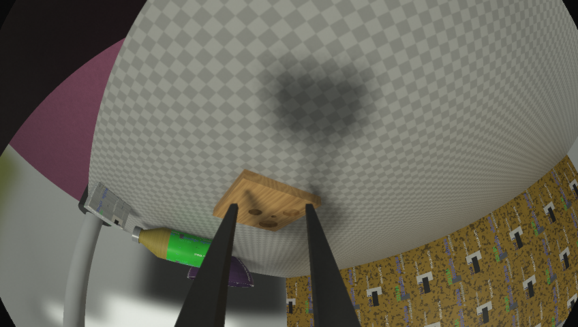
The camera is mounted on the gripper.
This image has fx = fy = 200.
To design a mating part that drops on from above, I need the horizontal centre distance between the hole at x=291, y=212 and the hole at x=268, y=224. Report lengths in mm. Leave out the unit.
44

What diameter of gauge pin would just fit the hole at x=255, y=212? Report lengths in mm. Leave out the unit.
16

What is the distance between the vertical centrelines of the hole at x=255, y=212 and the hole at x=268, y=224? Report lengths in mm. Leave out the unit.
37

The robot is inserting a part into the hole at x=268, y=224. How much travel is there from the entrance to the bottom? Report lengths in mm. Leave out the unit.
6

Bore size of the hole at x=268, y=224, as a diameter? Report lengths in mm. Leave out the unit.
24

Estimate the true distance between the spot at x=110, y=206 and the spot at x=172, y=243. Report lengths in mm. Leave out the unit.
119

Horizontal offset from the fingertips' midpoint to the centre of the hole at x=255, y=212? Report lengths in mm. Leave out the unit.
70

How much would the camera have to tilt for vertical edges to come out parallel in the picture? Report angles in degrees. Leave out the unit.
40

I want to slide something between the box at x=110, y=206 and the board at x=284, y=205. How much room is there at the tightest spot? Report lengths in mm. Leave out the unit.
158

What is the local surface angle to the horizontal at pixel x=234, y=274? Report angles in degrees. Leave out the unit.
72

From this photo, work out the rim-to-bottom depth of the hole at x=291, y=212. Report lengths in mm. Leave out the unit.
4

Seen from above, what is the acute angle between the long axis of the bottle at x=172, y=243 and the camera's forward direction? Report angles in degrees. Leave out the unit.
59

